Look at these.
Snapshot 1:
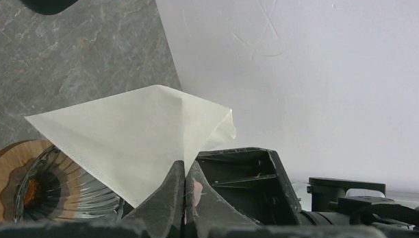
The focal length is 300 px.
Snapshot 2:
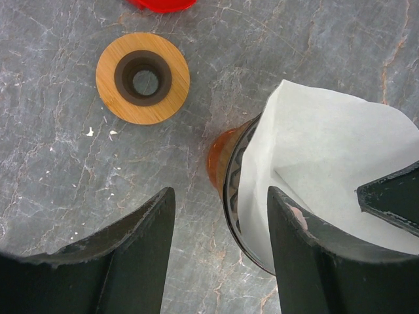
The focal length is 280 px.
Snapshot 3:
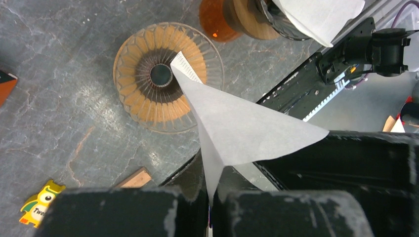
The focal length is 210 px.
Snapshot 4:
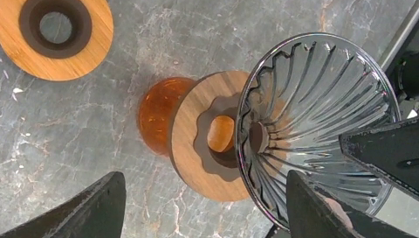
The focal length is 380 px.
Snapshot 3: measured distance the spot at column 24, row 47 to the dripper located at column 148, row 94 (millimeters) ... 210
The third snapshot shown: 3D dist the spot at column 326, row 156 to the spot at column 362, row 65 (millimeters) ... 571
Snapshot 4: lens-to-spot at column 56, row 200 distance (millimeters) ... 375
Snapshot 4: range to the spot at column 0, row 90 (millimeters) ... 347
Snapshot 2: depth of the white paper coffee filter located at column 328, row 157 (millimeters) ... 168
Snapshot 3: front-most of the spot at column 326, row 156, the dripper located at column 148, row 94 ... spot at column 326, row 156
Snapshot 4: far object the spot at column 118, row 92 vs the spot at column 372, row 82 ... spot at column 118, row 92
